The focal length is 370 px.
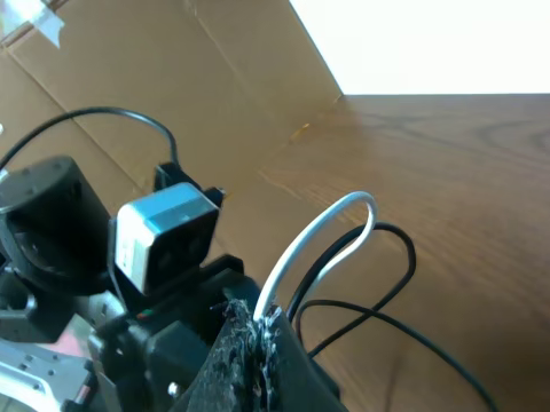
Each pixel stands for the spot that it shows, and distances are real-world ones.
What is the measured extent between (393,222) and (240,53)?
609 mm

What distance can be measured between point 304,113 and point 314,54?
0.526ft

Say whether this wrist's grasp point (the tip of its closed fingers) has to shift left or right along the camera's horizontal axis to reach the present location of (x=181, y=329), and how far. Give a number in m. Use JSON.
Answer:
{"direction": "left", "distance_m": 0.039}

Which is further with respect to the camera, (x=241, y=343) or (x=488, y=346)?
(x=488, y=346)

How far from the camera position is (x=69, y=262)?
0.704 feet

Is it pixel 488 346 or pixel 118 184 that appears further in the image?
pixel 118 184

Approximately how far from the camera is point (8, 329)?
0.244m

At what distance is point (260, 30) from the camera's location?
943 millimetres

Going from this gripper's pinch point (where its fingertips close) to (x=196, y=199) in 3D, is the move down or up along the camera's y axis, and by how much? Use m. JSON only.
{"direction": "up", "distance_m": 0.037}

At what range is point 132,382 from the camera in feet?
0.584

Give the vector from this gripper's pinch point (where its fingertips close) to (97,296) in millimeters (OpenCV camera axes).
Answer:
(-106, 24, 134)

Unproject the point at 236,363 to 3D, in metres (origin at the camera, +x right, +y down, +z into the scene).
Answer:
(-0.007, 0.028, 0.066)

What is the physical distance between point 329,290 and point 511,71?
1.531 ft

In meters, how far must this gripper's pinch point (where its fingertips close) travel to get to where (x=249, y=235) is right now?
0.711

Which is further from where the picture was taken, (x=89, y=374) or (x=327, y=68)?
(x=327, y=68)

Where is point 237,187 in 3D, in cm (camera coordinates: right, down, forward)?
(-10.5, -5.3, 103.2)

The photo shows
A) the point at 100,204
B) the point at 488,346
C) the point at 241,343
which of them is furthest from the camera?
the point at 488,346

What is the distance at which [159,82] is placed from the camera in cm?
87.8

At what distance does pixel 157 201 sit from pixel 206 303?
6.6cm

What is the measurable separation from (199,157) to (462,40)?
2.057ft

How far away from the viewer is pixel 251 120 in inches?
39.30

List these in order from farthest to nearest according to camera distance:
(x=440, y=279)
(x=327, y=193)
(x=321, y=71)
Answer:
(x=321, y=71) → (x=327, y=193) → (x=440, y=279)

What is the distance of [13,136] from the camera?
0.787 metres

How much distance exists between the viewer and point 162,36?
2.793 feet

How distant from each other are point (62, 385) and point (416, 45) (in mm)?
803

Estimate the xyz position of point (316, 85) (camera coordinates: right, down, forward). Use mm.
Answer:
(115, -337, 1045)

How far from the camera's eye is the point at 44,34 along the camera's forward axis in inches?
29.83
